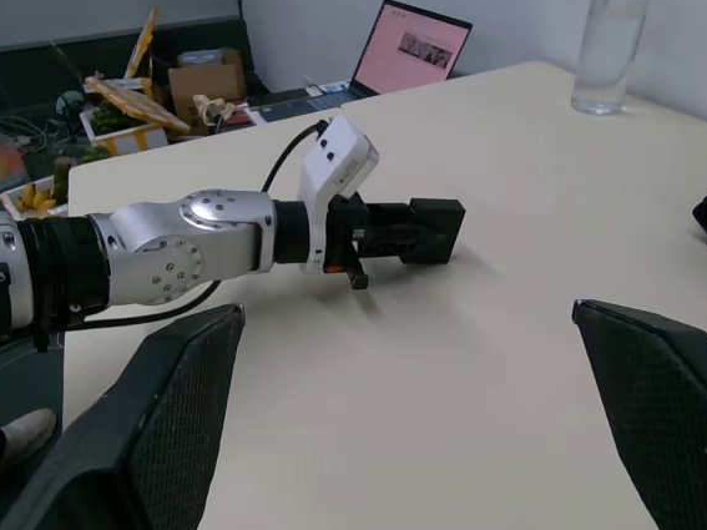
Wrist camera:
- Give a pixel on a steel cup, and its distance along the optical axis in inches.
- not in the image
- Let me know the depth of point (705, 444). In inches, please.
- 2.5 inches
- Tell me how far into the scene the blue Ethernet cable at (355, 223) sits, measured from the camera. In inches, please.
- blue Ethernet cable not found
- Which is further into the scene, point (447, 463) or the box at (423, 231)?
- the box at (423, 231)
